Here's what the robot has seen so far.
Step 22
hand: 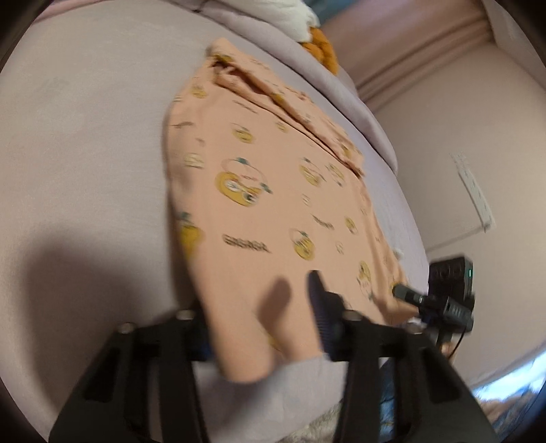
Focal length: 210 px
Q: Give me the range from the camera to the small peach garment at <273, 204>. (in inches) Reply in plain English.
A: Roughly 6.2 in from the viewpoint.
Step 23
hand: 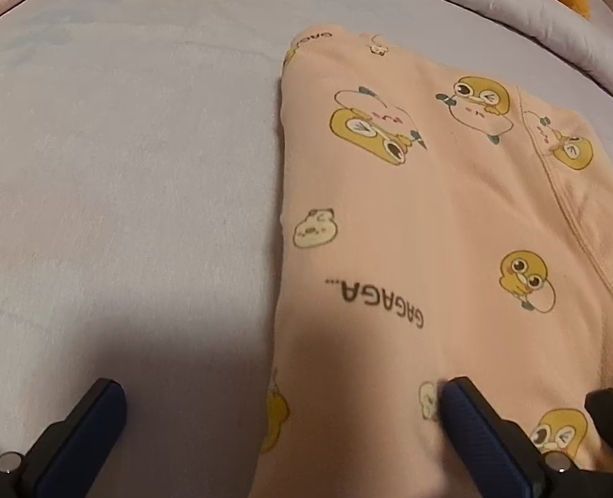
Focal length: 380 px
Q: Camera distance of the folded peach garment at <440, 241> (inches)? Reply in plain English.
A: About 5.0 in from the camera.
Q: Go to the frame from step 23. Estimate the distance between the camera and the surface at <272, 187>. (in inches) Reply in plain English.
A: Estimated at 5.9 in.
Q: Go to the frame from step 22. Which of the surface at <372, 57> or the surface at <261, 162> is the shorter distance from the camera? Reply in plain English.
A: The nearer one is the surface at <261, 162>.
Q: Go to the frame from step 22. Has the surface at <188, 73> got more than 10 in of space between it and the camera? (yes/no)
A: No
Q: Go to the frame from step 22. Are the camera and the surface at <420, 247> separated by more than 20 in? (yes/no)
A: Yes
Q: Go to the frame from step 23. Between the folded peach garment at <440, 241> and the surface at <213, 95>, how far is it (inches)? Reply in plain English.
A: That's roughly 5.0 in.
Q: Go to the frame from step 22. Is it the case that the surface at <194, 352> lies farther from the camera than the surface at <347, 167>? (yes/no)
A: No
